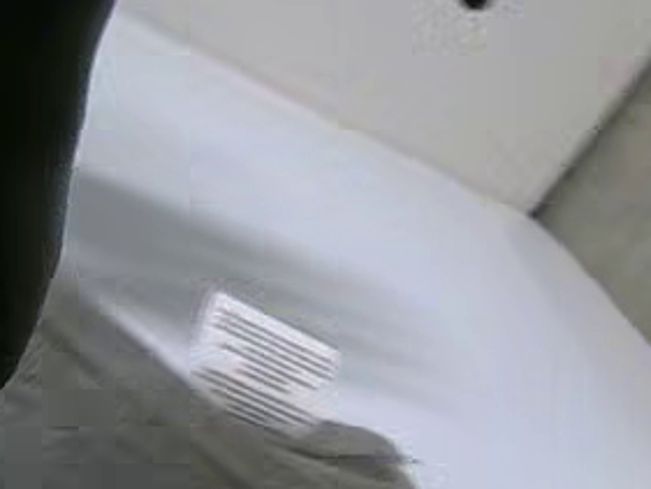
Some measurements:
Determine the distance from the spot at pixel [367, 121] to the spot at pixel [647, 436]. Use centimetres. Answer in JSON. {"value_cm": 36.3}
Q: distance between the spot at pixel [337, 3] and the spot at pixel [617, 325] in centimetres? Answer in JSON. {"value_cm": 35.0}
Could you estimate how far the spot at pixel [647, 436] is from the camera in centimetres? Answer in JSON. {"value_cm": 56.7}
